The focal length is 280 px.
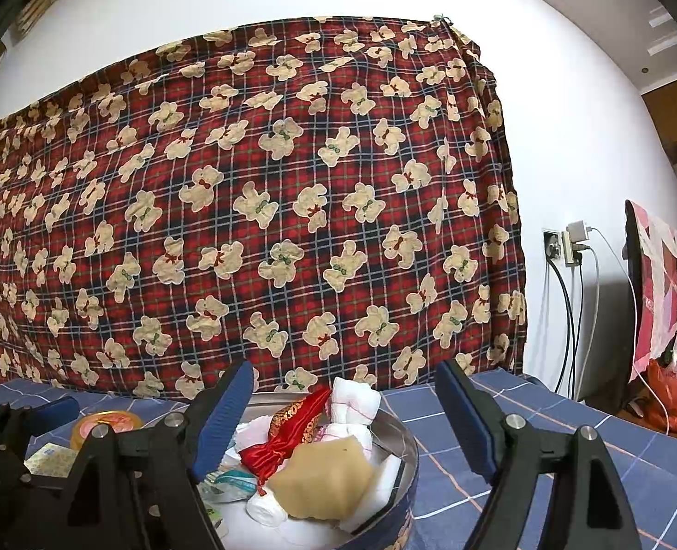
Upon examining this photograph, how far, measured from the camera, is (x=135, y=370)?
1.275ft

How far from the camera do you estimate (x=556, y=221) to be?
0.573 m

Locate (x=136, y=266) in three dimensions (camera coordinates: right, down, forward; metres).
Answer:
(-0.335, -0.018, 0.383)

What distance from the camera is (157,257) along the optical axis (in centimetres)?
39.4

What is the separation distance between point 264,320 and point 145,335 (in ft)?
0.708

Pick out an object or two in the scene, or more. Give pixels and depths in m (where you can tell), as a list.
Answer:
- yellow-patterned tissue pack (50, 460)
- red satin pouch (289, 439): 0.225 m
- tan sponge (322, 481): 0.156 m
- white rolled towel (354, 407): 0.261 m
- round metal tin (409, 448): 0.201 m
- gold-lidded jar (105, 417)

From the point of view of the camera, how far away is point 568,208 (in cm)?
58.0

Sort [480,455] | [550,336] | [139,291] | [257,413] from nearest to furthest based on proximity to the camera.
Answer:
[480,455] < [257,413] < [139,291] < [550,336]

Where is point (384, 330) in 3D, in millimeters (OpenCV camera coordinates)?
(79, 96, 479)

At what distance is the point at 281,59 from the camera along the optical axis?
45.5 centimetres

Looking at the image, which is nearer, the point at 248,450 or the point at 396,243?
the point at 248,450

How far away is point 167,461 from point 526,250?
70.7 centimetres

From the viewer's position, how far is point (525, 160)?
0.570m

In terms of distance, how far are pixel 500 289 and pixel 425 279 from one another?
172 mm

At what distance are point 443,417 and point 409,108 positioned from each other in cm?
57.7

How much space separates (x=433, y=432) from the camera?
12.61 inches

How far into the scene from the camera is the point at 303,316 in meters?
0.460

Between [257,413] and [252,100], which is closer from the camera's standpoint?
[257,413]
